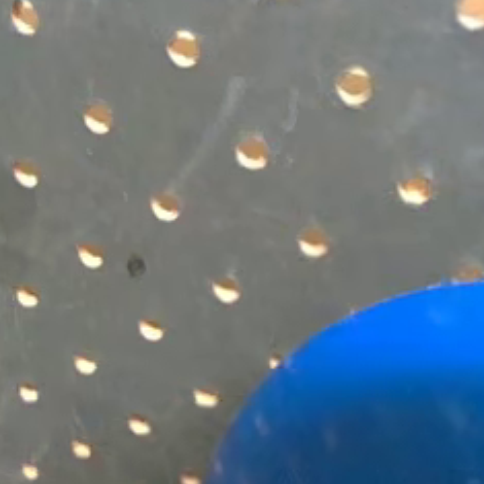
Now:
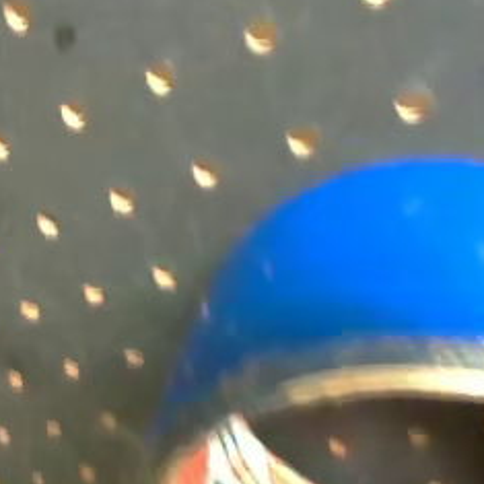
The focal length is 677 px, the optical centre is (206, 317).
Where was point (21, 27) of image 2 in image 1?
[96, 264]
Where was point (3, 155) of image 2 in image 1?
[90, 371]
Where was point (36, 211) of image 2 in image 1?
[127, 414]
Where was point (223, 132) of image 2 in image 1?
[292, 327]
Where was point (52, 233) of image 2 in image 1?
[144, 432]
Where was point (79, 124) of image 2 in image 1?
[157, 337]
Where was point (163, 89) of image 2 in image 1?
[230, 298]
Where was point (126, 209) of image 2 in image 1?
[212, 403]
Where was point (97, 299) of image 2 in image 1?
out of view
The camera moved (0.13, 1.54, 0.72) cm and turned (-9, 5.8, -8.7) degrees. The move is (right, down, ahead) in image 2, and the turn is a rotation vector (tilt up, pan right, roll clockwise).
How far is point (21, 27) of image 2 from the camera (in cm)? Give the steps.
Match in image 1: (96, 264)
Lens distortion: small
Without the rotation = (96, 264) rotated by (9, -5.8, 8.7) degrees = (38, 130)
Shift in y = 130 - 27 = 103 px
Pixels from centre = 130 - 317 = -187 px
Depth = (focal length × move down - pixels from centre × move ahead) / shift = (677 × 1.54 - (-187) × 0.72) / 103 = (1042.58 - (-134.64)) / 103 = 1177.22 / 103 = 11.4 cm
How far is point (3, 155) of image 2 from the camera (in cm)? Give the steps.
Match in image 1: (90, 371)
Lens distortion: small
Without the rotation = (90, 371) rotated by (9, -5.8, 8.7) degrees = (19, 241)
Shift in y = 241 - 155 = 86 px
Pixels from centre = 241 - 317 = -76 px
Depth = (focal length × move down - pixels from centre × move ahead) / shift = (677 × 1.54 - (-76) × 0.72) / 86 = (1042.58 - (-54.72)) / 86 = 1097.3 / 86 = 12.8 cm
